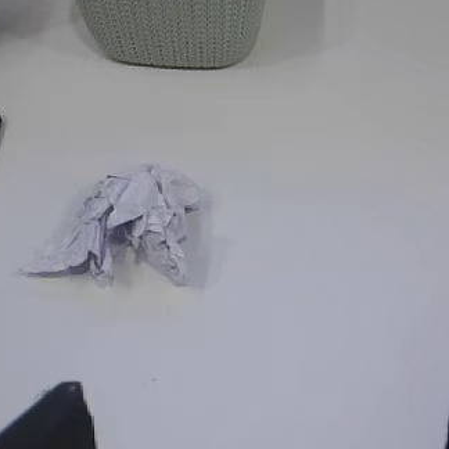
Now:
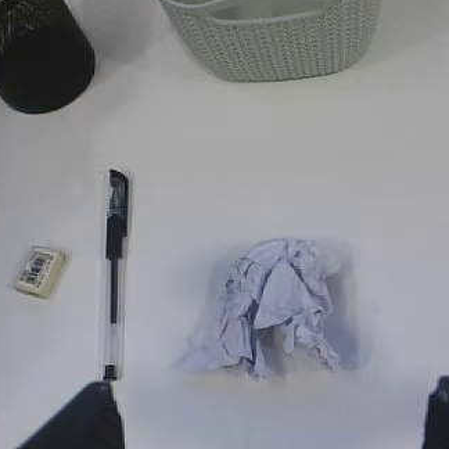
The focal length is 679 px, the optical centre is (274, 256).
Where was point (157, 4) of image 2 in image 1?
[61, 2]
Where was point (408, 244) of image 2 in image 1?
[264, 195]
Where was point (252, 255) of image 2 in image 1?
[116, 174]
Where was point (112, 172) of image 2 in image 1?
out of view
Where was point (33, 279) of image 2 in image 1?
out of view
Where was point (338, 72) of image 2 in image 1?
[219, 69]
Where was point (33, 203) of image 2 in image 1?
out of view
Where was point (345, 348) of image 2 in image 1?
[194, 269]
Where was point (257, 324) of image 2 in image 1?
[110, 223]
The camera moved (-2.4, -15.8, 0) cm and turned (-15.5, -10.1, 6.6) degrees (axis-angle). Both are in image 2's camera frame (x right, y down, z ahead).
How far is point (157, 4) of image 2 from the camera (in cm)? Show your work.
Same point in image 1: (61, 2)
Lens distortion: small
Without the rotation = (61, 2) rotated by (15.5, 10.1, -6.6) degrees = (125, -195)
Parallax in y = -195 − 4 = -199 px
Pixels from centre = -195 − 256 = -451 px
Depth = (focal length × move down − pixels from centre × move ahead) ÷ parallax = (679 × (-15.8) − (-451) × 0) ÷ (-199) = (-10728.2 − 0) ÷ (-199) = -10728.2 ÷ (-199) = 53.9 cm
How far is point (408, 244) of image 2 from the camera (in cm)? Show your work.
Same point in image 1: (264, 195)
Lens distortion: small
Without the rotation = (264, 195) rotated by (15.5, 10.1, -6.6) degrees = (370, -7)
Parallax in y = -7 − 244 = -251 px
Pixels from centre = -7 − 256 = -263 px
Depth = (focal length × move down − pixels from centre × move ahead) ÷ parallax = (679 × (-15.8) − (-263) × 0) ÷ (-251) = (-10728.2 − 0) ÷ (-251) = -10728.2 ÷ (-251) = 42.7 cm
